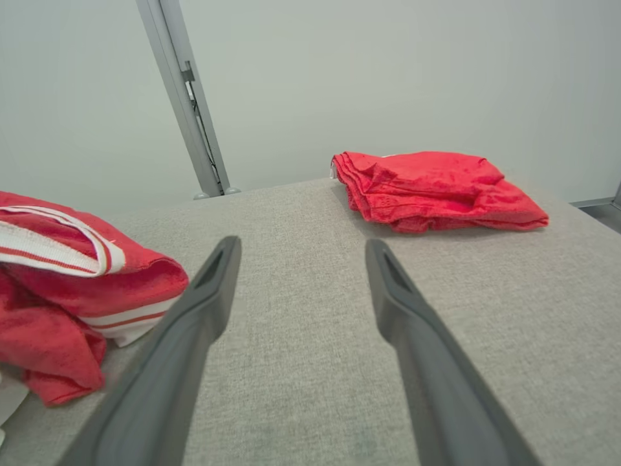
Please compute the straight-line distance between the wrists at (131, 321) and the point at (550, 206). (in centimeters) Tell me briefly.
The point at (550, 206) lies at a distance from the wrists at (131, 321) of about 36.7 cm.

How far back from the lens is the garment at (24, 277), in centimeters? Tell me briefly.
From the viewpoint of this photo, the garment at (24, 277) is 15.8 cm away.

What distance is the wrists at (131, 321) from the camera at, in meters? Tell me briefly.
The estimated depth of the wrists at (131, 321) from the camera is 0.196 m.

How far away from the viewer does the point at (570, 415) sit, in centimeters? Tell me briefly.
In camera coordinates, the point at (570, 415) has a depth of 14.6 cm.

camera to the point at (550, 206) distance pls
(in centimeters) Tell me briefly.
The z-distance from the camera to the point at (550, 206) is 30.0 cm.

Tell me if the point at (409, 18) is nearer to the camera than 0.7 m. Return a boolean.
True

